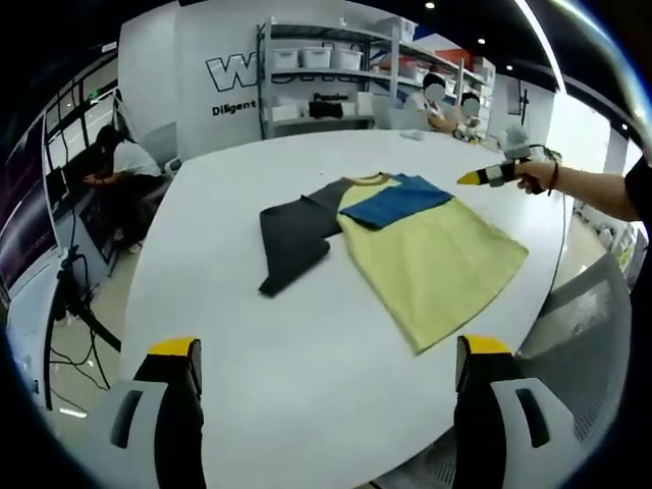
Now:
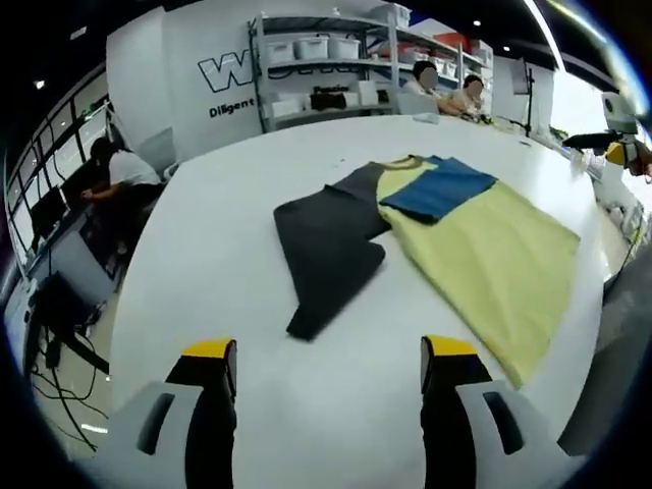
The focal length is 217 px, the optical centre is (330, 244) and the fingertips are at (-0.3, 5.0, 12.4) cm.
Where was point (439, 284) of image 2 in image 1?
[366, 274]
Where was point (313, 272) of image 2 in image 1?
[282, 262]
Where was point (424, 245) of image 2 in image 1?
[362, 245]
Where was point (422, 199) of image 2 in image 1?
[374, 210]
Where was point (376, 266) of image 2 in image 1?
[320, 257]
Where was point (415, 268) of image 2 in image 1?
[352, 262]
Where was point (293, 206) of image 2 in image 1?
[276, 210]
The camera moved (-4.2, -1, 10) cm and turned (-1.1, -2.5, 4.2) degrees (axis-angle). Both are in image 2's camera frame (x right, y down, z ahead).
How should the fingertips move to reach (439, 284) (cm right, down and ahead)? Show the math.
Same point in image 1: (366, 274)
Lens distortion: too large to triangulate
Estimated depth ≈ 19.0 cm
Right of the camera ≈ 10.6 cm
Down from the camera ≈ 3.9 cm
Offset = (right, down, depth) - fingertips = (10.6, 3.9, 19.0) - (-0.3, 5.0, 12.4) = (10.9, -1.1, 6.6) cm
Between the fingers? no
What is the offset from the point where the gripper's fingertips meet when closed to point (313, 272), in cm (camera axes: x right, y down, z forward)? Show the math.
Same point in image 1: (282, 262)
Lens distortion: too large to triangulate
Estimated depth ≈ 21.5 cm
Right of the camera = (x - centre x) × depth / focal length = (313 - 330) × 21.5 / 217 = -1.7 cm
Down from the camera = (y - centre y) × depth / focal length = (272 - 244) × 21.5 / 217 = 2.8 cm
Offset = (right, down, depth) - fingertips = (-1.7, 2.8, 21.5) - (-0.3, 5.0, 12.4) = (-1.4, -2.2, 9.1) cm
Between the fingers? no
